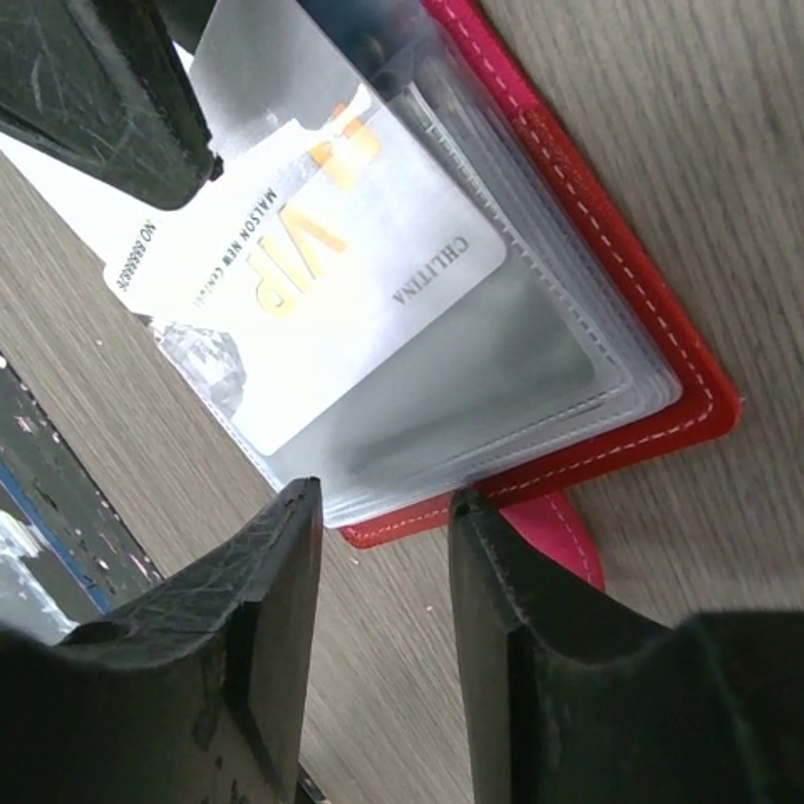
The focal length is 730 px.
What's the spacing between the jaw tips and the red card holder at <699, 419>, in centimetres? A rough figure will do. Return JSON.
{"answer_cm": 6}

